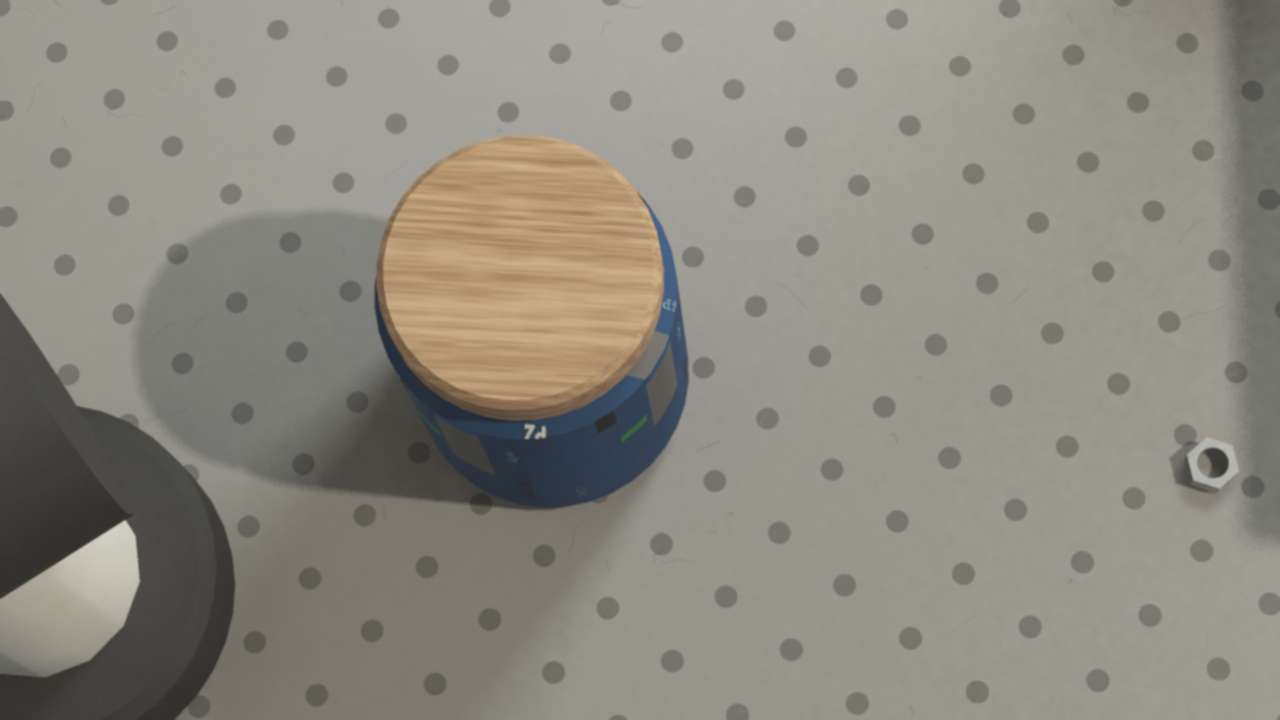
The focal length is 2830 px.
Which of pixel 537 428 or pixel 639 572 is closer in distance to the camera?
pixel 537 428

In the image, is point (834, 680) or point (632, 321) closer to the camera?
point (632, 321)

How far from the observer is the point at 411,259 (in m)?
0.703

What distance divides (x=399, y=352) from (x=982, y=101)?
20.6cm

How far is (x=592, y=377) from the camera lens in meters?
0.693

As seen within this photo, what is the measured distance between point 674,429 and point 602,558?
0.136 ft

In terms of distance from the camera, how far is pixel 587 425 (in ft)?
2.334

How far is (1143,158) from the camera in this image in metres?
0.815

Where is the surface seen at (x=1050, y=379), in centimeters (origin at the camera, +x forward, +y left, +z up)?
(80.0, -11.6, -0.5)

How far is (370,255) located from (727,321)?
0.345 feet

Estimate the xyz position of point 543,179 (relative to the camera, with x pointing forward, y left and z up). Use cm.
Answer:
(70.7, 2.4, 4.5)

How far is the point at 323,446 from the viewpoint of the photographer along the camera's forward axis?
80.6cm

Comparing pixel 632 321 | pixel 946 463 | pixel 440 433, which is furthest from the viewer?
pixel 946 463

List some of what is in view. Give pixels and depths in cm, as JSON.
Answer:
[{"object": "nut", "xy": [1220, 451], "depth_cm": 78.7}]

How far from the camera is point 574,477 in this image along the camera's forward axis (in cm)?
75.9

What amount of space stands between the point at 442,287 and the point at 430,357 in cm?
1.8

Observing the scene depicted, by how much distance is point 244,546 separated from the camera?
0.800 m

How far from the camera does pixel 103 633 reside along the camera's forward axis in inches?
29.57
